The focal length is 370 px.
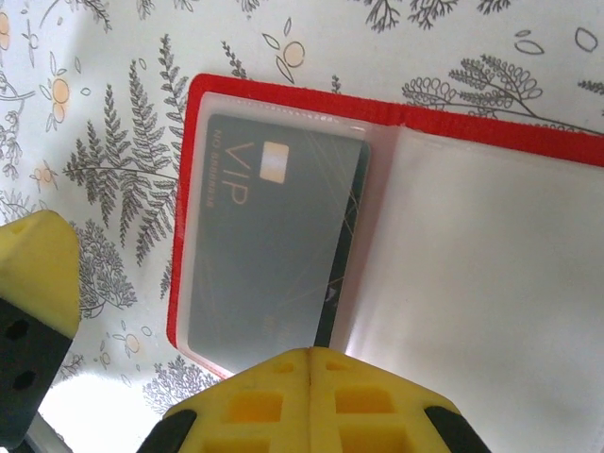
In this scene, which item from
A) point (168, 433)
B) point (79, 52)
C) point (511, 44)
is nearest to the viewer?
point (168, 433)

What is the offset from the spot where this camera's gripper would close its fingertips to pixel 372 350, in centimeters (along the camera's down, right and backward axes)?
(0.2, 1.9, -1.8)

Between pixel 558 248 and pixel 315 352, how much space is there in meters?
0.062

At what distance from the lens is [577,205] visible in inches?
3.24

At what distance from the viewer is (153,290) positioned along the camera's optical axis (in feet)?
0.518

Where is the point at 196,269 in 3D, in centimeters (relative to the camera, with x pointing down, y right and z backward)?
(1.6, -4.0, -13.8)

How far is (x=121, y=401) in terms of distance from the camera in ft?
0.598

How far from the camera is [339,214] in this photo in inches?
4.16

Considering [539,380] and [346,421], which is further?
[539,380]

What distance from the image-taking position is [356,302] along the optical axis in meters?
0.112

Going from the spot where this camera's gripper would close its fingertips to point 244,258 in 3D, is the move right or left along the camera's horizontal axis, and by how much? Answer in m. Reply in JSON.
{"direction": "left", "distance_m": 0.021}

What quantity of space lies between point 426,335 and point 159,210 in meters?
0.110

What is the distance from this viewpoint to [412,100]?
0.096 m

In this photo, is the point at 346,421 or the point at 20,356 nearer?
the point at 346,421

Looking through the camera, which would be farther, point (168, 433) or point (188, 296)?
point (188, 296)

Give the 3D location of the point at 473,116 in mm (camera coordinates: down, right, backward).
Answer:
(-27, 41, -90)

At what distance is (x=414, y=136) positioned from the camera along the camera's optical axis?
96 millimetres

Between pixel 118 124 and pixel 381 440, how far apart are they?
0.500 ft

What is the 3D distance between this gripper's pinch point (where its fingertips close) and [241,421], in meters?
0.025

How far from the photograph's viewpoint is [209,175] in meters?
0.127

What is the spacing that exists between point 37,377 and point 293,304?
81mm

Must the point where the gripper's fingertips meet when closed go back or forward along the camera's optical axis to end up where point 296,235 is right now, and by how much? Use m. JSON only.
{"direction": "forward", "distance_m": 0.020}

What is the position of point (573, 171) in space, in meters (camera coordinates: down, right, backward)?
(-0.012, 0.060, -0.082)

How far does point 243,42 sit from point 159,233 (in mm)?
81

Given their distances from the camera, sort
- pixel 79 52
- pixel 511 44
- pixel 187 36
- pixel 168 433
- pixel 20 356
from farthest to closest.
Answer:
pixel 79 52 > pixel 187 36 > pixel 20 356 > pixel 511 44 > pixel 168 433

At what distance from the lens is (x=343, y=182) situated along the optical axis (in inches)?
4.06

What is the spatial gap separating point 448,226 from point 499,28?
0.048m
